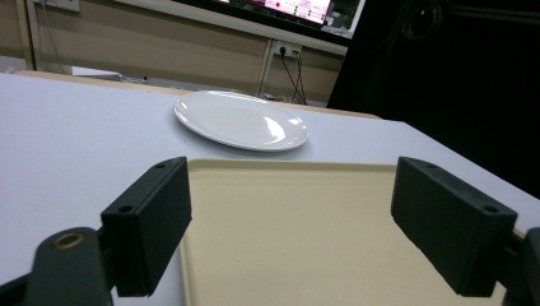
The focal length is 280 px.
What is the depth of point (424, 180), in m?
0.085
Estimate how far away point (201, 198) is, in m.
0.255
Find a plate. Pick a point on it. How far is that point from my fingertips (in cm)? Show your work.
Where the fingertips would meet: pixel (293, 171), depth ~ 11.4 cm
Plate: pixel (241, 120), depth ~ 44.1 cm
Forward = object depth - fingertip depth = 44.1 - 11.4 = 32.7 cm
Right of the fingertips ~ -5.5 cm
Down from the fingertips ~ -6.0 cm
Straight-line distance = sqrt(forward**2 + right**2 + down**2) = sqrt(32.7**2 + (-5.5)**2 + (-6.0)**2) = 33.7 cm
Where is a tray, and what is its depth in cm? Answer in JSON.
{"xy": [294, 240], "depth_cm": 24.0}
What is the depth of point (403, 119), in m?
1.381
